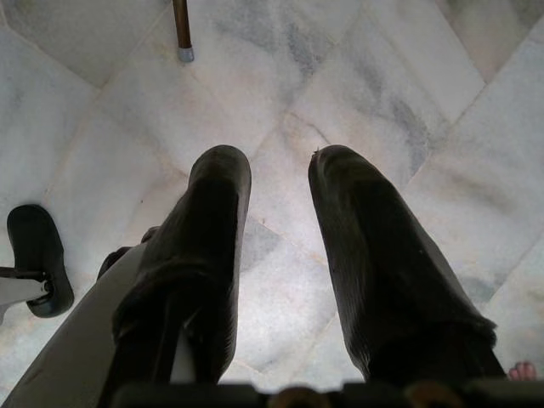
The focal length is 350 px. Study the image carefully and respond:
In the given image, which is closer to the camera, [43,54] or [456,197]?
[43,54]

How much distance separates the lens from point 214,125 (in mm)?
632

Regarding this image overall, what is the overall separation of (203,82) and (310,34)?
0.224 metres

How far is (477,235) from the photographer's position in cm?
73.4

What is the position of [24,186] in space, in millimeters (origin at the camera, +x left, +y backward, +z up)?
(428, -596, 23)

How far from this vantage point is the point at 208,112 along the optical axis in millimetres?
629

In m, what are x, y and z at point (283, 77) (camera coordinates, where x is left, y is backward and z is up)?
(-0.025, -0.645, 0.230)

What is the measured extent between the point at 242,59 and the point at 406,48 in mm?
330

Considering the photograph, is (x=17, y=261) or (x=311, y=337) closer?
(x=17, y=261)

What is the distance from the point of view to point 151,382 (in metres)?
0.060

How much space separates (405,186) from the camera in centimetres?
70.0

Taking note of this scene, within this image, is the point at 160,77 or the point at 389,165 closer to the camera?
the point at 160,77

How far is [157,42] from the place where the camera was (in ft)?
1.993

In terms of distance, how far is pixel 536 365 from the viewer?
774mm

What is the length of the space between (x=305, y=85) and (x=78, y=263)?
53.2cm

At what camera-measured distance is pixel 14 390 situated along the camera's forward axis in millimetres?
126

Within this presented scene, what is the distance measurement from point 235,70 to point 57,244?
443 millimetres

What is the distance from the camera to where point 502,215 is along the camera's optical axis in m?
0.739

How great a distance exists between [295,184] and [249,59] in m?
0.248

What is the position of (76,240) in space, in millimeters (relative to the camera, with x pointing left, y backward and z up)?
(349, -615, -74)

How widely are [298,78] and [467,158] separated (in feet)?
1.300
